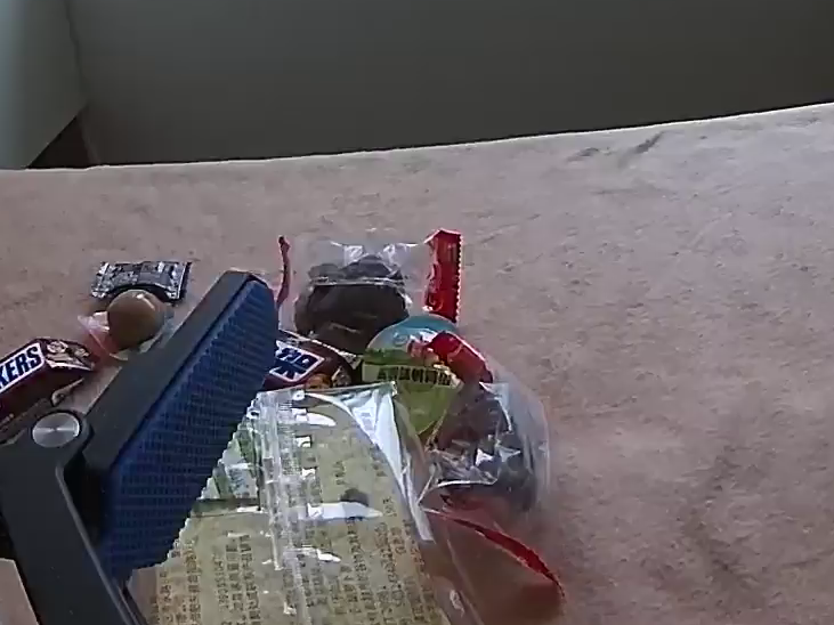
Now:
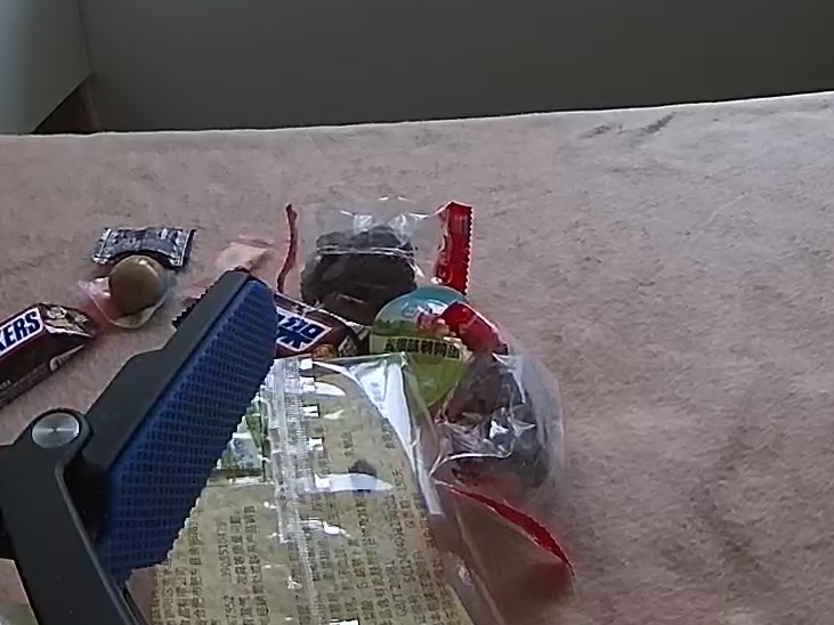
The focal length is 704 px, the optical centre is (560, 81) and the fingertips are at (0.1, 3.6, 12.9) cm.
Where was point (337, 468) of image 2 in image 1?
[329, 496]
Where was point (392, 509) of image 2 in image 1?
[383, 535]
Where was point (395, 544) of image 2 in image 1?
[386, 570]
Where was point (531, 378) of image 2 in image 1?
[517, 405]
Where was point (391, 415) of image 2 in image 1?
[382, 443]
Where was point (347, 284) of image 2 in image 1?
[339, 314]
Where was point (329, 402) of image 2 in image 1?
[321, 432]
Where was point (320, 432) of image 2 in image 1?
[312, 462]
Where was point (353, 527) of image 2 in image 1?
[345, 554]
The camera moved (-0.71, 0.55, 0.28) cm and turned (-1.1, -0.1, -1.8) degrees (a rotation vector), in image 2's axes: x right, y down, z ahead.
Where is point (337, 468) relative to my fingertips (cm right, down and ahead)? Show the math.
Same point in image 1: (329, 496)
Lens distortion: too large to triangulate
Depth ≈ 15.9 cm
Right of the camera ≈ -5.9 cm
Down from the camera ≈ 10.3 cm
Offset = (right, down, depth) - fingertips = (-5.9, 10.3, 15.9) - (0.1, 3.6, 12.9) = (-6.0, 6.7, 3.0) cm
If I closed now, would that point be between the fingertips? no
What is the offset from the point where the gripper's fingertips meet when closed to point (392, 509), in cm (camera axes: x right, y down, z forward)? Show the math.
Same point in image 1: (383, 535)
Lens distortion: too large to triangulate
Depth ≈ 15.1 cm
Right of the camera ≈ -4.3 cm
Down from the camera ≈ 10.9 cm
Offset = (right, down, depth) - fingertips = (-4.3, 10.9, 15.1) - (0.1, 3.6, 12.9) = (-4.4, 7.3, 2.2) cm
If I closed now, would that point be between the fingertips? no
